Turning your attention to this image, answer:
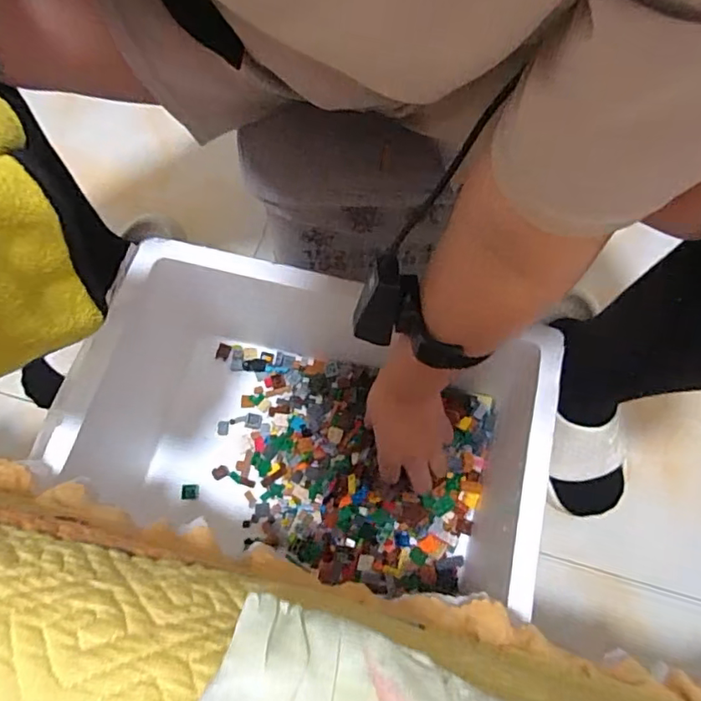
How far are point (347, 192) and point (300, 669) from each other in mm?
410

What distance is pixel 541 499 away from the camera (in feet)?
1.493

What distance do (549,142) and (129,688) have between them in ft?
0.861

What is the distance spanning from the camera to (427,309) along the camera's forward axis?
0.398m

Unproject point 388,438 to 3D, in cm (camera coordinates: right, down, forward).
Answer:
(3.6, 8.3, 52.3)

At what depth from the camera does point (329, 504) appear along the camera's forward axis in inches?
24.13

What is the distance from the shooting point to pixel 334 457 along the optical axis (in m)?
0.632

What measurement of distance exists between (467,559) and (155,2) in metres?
0.567

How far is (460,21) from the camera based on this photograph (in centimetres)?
20.7

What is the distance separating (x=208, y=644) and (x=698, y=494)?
0.646 meters

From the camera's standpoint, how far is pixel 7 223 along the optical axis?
252 mm

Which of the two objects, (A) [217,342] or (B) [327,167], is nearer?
(B) [327,167]

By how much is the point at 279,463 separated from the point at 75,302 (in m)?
0.367

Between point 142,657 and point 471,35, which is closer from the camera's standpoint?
point 142,657

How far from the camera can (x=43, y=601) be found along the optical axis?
0.201 meters

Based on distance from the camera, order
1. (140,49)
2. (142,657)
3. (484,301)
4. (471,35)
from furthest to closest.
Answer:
(140,49) > (484,301) > (471,35) > (142,657)

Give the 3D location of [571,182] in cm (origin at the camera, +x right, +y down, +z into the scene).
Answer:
(10.0, -7.6, 25.2)

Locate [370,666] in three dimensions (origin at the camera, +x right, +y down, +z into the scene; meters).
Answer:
(0.007, 0.107, 0.188)

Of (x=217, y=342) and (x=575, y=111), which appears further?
(x=217, y=342)

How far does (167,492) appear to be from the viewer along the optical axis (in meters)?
0.634

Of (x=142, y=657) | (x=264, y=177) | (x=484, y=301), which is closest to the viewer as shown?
(x=142, y=657)

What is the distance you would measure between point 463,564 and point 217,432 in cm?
31.1

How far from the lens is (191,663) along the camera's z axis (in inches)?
7.61
